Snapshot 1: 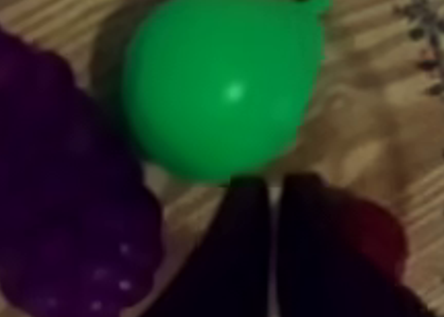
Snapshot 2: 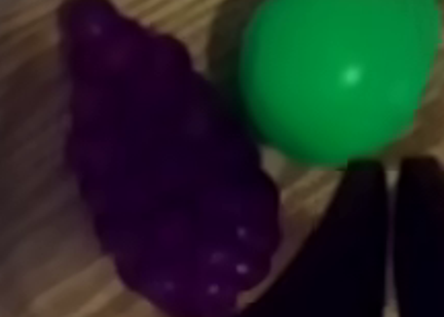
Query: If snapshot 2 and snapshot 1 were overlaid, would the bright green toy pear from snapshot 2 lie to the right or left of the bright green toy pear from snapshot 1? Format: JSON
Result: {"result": "right"}
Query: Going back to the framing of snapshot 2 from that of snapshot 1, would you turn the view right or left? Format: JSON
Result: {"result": "left"}
